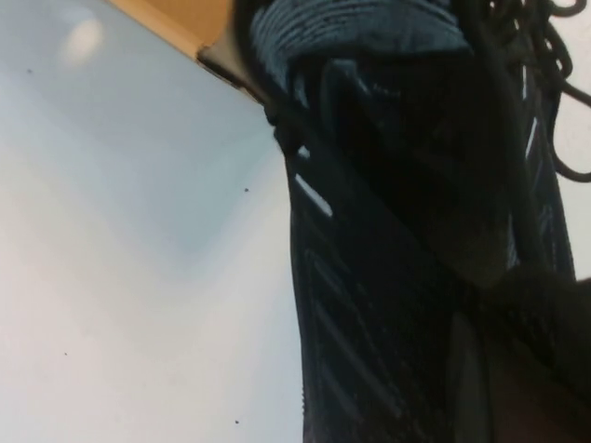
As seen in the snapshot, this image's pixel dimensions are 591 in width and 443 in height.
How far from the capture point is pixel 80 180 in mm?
471

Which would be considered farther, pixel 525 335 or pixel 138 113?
pixel 138 113

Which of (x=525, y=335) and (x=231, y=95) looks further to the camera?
(x=231, y=95)

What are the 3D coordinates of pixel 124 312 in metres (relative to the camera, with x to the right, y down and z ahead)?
(-0.138, 0.073, 0.455)

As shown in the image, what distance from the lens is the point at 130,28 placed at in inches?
18.05

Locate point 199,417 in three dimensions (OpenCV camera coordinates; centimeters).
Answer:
(-7.4, 15.1, 43.2)

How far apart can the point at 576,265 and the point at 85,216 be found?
1.208 ft

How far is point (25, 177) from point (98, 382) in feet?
0.612

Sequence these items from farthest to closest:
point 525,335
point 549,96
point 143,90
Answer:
point 143,90, point 549,96, point 525,335

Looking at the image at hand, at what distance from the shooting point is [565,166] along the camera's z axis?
0.358 meters

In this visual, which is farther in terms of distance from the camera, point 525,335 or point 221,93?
point 221,93

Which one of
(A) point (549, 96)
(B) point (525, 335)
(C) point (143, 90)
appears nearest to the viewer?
(B) point (525, 335)

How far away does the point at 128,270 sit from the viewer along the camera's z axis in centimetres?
45.5

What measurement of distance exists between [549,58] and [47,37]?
15.50 inches

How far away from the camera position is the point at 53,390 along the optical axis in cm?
47.5

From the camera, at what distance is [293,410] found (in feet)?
1.340

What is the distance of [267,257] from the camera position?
0.418 m

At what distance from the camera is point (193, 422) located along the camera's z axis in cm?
43.3

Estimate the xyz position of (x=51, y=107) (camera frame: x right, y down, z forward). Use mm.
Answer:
(-206, -96, 482)

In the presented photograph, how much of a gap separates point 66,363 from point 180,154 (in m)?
0.201

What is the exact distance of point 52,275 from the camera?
47.8cm

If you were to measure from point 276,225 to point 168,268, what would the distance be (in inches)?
3.79
